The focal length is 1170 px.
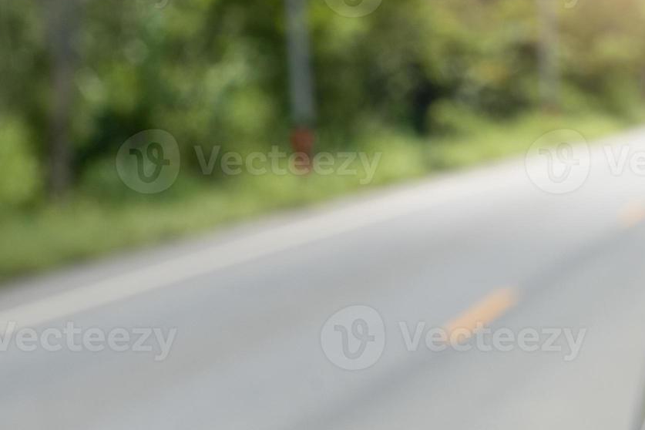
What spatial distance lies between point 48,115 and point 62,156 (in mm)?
698

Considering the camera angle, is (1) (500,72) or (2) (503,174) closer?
(2) (503,174)

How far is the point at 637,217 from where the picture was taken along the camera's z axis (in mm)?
12450

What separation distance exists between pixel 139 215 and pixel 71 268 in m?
2.69

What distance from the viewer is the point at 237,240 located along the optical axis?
12126 millimetres

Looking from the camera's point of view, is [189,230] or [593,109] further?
[593,109]

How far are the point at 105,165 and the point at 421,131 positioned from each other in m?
12.6

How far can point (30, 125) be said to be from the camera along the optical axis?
16475 mm

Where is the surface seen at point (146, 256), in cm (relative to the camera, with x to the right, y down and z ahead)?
(-168, 39, 1141)

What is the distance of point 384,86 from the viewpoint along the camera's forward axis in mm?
25376

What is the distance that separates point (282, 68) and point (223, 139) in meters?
4.09

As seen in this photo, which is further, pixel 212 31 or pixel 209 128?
pixel 212 31

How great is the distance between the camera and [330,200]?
15.9m

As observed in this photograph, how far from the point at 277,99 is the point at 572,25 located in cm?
1778

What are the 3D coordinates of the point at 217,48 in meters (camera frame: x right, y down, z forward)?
(-1.94, -3.09, 21.81)

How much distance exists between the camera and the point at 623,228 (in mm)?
11626

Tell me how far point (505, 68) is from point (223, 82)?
15.5 meters

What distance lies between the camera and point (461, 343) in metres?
7.01

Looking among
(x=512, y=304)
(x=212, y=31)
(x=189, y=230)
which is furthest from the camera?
(x=212, y=31)

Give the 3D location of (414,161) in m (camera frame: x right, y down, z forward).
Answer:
(1.59, -0.92, 20.09)

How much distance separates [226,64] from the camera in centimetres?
1961

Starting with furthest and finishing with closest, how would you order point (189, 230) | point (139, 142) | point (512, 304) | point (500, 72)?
point (500, 72) → point (139, 142) → point (189, 230) → point (512, 304)

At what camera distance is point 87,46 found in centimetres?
1687
